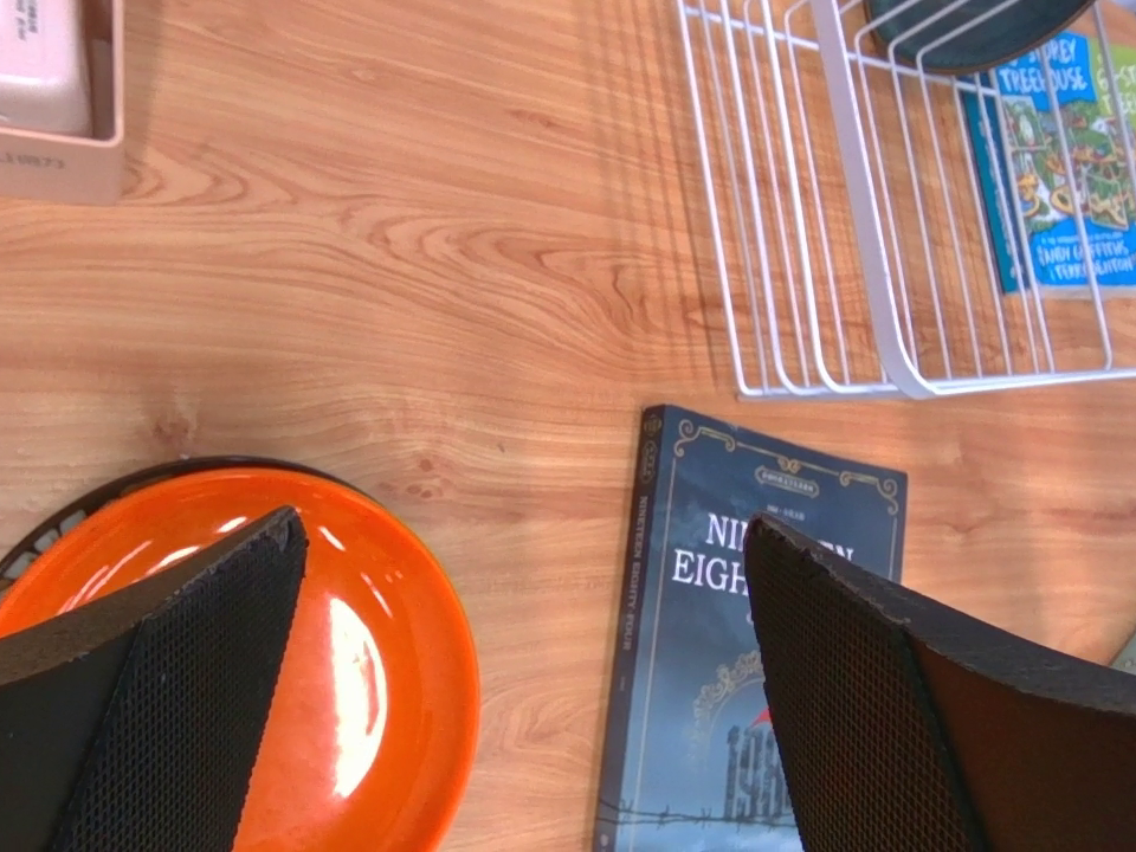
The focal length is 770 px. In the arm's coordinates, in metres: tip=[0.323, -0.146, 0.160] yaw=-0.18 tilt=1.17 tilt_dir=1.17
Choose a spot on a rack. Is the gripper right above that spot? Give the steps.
Rack: at (864, 244)
Spot straight below the gripper: (344, 569)
Offset right in the picture ~ 0.154 m
Offset up in the picture ~ 0.115 m
Picture right, in the arm's axes = (cos(yaw), sin(yaw)) = (cos(-0.18), sin(-0.18)) = (0.984, -0.179)
Picture up, in the arm's axes = (-sin(yaw), cos(yaw)) = (0.179, 0.984)
Move = offset right * picture right + offset up * picture up = 0.154 * (0.984, -0.179) + 0.115 * (0.179, 0.984) = (0.172, 0.086) m
Target = tip + move = (0.323, -0.146) + (0.172, 0.086) = (0.495, -0.060) m
Distance to move = sqrt(0.172**2 + 0.086**2) = 0.192 m
Lined up (within 0.02 m)? 0.192 >= 0.02, so no
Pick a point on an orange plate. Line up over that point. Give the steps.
Orange plate: at (369, 737)
Spot straight below the gripper: (344, 569)
Offset right in the picture ~ 0.016 m
Offset up in the picture ~ -0.058 m
Picture right, in the arm's axes = (cos(yaw), sin(yaw)) = (cos(-0.18), sin(-0.18)) = (0.984, -0.179)
Picture up, in the arm's axes = (-sin(yaw), cos(yaw)) = (0.179, 0.984)
Move = offset right * picture right + offset up * picture up = 0.016 * (0.984, -0.179) + (-0.058) * (0.179, 0.984) = (0.005, -0.060) m
Target = tip + move = (0.323, -0.146) + (0.005, -0.060) = (0.328, -0.206) m
Distance to move = sqrt(0.005**2 + (-0.060)**2) = 0.060 m
Lined up already (within 0.02 m)? 0.060 >= 0.02, so no
